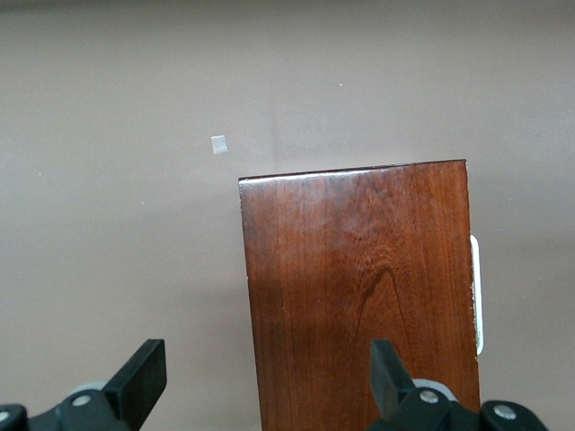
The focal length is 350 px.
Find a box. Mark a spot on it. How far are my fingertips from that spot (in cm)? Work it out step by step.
Where the fingertips would meet: at (268, 351), depth ≈ 16.4 cm
Box: at (359, 287), depth ≈ 39.3 cm
Forward = object depth - fingertip depth = 39.3 - 16.4 = 22.9 cm
Right of the fingertips ≈ 8.9 cm
Down from the fingertips ≈ 1.5 cm
Distance = √(forward² + right² + down²) = √(22.9² + 8.9² + 1.5²) = 24.6 cm
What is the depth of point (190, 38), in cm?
58.2
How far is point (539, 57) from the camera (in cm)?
58.7
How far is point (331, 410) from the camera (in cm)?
40.0
